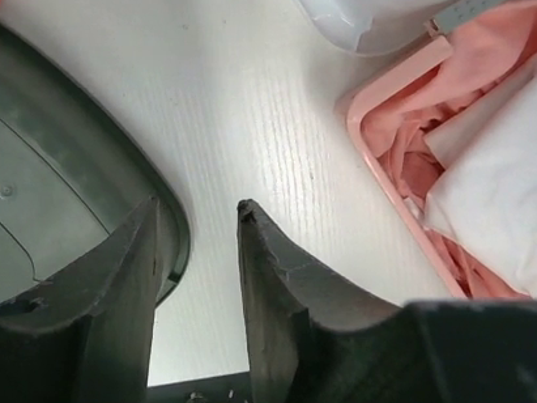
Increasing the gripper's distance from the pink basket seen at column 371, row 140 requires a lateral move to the left.
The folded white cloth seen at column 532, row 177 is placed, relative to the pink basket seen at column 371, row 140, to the right in this shot.
